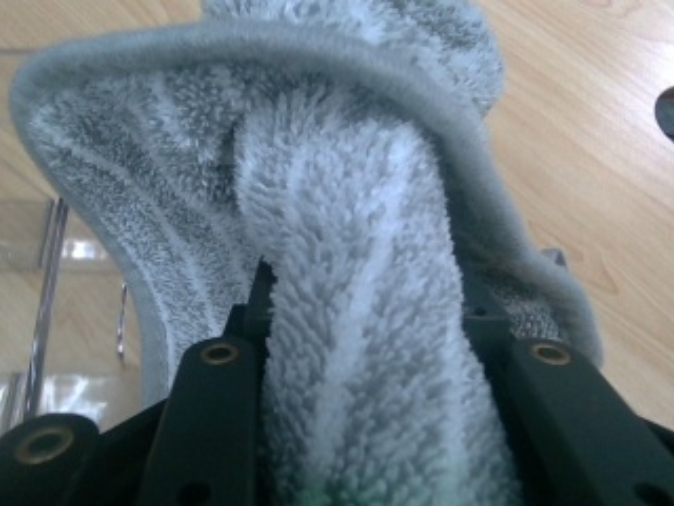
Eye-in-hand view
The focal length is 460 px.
Calculate the distance from the surface at 43,39 to the surface at 538,110. Answer in mm. Roughly is fine. Reply in plain English. Best guess: 326mm.
Tell me the distance between the camera and the surface at 340,414. Answer in mm. Roughly is fine. Reply in plain English. Estimated at 64mm.
Which object, the surface at 367,395 or the surface at 563,161, has more distance to the camera? Reply in plain English. The surface at 563,161.
Could you estimate how far the surface at 43,39 is from the camera, in mm? Roughly is fine. Reply in plain English. Maybe 291mm.
Length of the straight line joining the surface at 367,395 and the surface at 119,133, in mm? Roughly is fine. Reply in plain English. Straight line: 74mm.
What's the 3D distance the surface at 55,281 to the surface at 563,161, in mm? Roughly is fine. Reply in plain English. 308mm
